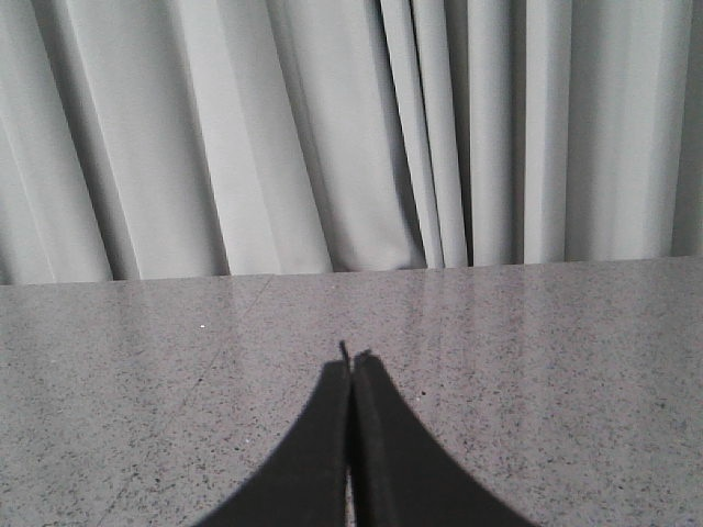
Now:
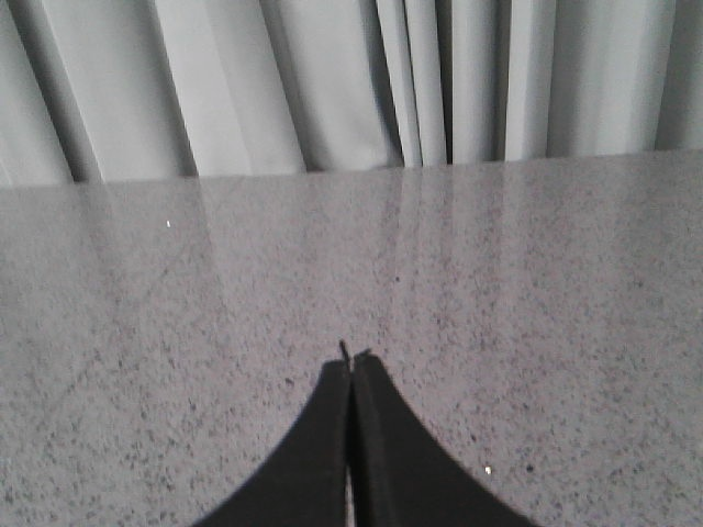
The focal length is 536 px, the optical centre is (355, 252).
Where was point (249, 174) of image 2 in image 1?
[278, 272]
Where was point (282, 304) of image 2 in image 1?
hidden
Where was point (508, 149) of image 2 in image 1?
[526, 253]
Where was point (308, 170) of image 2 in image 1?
[334, 270]
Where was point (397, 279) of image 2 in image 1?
[422, 393]
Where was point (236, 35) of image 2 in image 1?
[271, 150]
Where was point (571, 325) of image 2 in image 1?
[596, 450]
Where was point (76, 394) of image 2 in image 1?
[115, 513]
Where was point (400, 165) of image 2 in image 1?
[423, 266]
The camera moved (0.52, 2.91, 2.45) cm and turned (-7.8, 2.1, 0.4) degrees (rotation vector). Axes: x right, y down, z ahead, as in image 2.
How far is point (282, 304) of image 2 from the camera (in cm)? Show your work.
Same point in image 1: hidden, so can't triangulate
Estimated depth ≈ 36.8 cm
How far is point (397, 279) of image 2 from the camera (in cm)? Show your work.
Same point in image 1: (422, 393)
Lens distortion: small
Corrected for the turn = (422, 393) rotated by (7.8, -2.1, -0.4) degrees = (401, 316)
Disparity in y = 316 − 279 = 37 px
Pixels from centre = 316 − 252 = 64 px
Depth = (focal length × move down − pixels from centre × move ahead) / disparity = (536 × 2.91 − 64 × 2.45) / 37 = (1559.76 − 156.8) / 37 = 1402.96 / 37 = 37.9 cm
